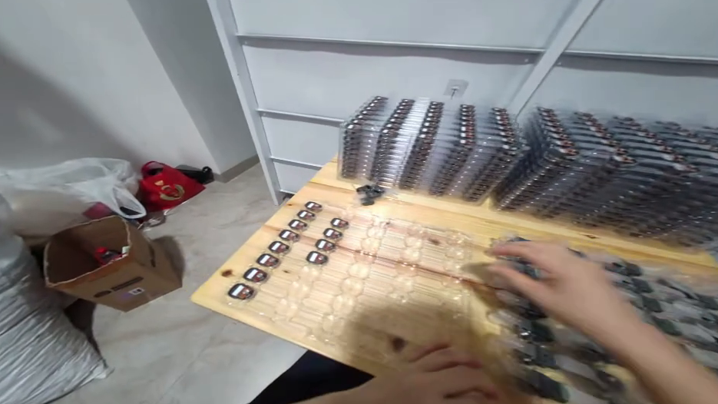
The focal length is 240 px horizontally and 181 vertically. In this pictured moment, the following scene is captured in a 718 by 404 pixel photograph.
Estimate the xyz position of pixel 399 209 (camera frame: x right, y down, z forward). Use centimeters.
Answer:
(8.4, 2.3, 53.2)

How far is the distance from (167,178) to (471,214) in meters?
1.61

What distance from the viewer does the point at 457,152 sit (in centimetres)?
48.2

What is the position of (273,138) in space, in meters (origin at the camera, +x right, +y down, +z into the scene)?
(-0.413, -0.400, 1.140)

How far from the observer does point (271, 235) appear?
0.43m

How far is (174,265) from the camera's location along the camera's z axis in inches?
41.87

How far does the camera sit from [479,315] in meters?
0.36

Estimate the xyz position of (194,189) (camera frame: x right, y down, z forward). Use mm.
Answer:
(-1098, -110, 1530)

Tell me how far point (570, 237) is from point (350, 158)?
0.48 meters

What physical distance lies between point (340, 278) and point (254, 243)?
17.3 centimetres

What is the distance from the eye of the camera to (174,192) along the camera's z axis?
4.600 feet

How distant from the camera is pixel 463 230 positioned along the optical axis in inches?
19.46

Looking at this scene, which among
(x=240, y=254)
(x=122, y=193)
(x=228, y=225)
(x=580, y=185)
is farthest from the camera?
(x=228, y=225)

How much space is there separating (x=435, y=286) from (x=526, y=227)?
0.28 meters

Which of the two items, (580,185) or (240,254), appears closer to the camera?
(240,254)

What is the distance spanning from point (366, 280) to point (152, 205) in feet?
5.36

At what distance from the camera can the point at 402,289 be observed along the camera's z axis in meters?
0.38

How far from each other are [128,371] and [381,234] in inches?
47.07

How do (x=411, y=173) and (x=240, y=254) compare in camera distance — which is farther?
(x=411, y=173)

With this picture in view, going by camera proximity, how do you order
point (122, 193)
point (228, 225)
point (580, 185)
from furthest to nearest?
point (228, 225) > point (122, 193) > point (580, 185)

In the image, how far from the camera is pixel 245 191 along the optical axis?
5.742ft

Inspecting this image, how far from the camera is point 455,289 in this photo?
1.271 ft

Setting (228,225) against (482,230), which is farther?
(228,225)
